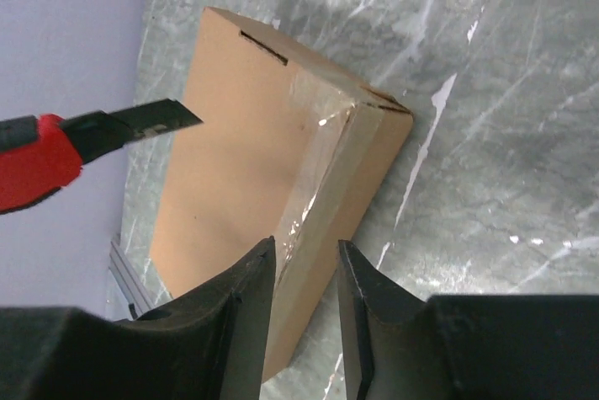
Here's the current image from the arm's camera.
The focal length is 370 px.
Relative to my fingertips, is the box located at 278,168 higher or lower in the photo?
higher
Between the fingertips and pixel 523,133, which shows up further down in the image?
the fingertips
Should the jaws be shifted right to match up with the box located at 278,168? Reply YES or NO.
NO
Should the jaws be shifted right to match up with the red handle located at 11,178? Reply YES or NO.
NO
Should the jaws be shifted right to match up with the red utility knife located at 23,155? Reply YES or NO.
NO
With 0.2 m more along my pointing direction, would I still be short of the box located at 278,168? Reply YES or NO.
NO
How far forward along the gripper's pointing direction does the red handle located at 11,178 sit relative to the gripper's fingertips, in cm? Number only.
0.5
